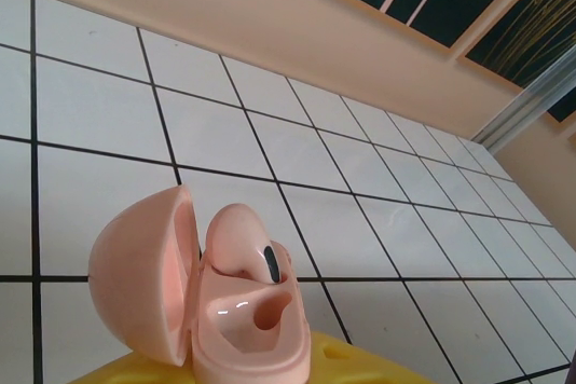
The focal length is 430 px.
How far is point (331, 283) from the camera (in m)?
0.329
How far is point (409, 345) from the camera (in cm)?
32.6
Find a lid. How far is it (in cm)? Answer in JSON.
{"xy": [145, 256], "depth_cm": 7.3}
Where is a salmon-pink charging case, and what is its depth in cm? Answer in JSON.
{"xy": [164, 299], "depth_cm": 7.1}
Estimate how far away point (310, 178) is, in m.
0.414
